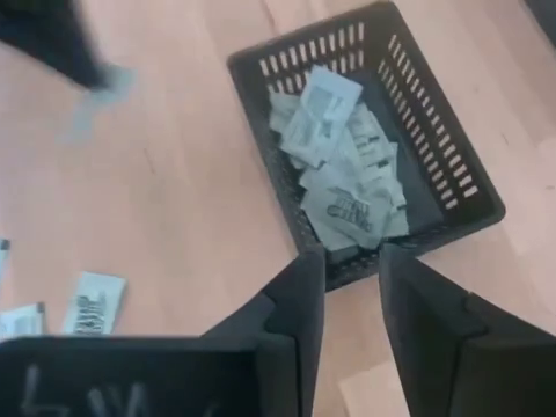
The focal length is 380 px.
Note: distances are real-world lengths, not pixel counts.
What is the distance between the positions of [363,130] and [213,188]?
11.3 cm

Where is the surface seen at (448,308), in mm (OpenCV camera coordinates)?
(31, 18, 66)

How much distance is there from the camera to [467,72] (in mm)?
270

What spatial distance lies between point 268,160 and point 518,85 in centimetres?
19.8

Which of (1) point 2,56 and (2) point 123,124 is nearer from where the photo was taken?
(2) point 123,124

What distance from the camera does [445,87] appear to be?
27.0 cm

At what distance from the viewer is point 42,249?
0.28 metres

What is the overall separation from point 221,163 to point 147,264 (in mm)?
87

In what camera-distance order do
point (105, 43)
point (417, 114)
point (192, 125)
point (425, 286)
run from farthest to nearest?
point (105, 43), point (192, 125), point (417, 114), point (425, 286)

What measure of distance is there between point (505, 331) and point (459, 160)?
177 mm

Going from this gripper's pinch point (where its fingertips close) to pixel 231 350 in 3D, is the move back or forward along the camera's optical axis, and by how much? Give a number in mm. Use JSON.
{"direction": "back", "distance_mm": 73}

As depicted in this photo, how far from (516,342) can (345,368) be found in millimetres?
200

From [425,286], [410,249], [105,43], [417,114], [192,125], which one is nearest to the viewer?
[425,286]

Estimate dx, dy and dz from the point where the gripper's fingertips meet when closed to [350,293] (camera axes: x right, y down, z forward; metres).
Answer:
(0.027, 0.038, 0.138)

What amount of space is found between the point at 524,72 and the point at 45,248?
372 millimetres

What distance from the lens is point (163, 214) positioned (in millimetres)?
278

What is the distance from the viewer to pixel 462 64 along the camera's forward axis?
272 mm

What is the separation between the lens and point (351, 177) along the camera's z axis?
0.806ft

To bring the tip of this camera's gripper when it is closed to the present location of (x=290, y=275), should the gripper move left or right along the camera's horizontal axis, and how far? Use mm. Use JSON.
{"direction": "left", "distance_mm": 18}

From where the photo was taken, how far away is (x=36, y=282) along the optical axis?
27.9 cm

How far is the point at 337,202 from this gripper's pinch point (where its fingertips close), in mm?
141

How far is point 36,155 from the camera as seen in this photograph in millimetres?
304

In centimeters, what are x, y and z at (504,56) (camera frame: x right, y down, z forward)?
(17.1, -11.5, 26.9)

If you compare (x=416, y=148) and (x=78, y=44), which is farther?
(x=416, y=148)

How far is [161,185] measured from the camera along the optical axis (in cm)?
28.3

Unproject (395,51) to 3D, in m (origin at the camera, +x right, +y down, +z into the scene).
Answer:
(0.078, -0.103, 0.242)

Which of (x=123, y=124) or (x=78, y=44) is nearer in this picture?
(x=78, y=44)
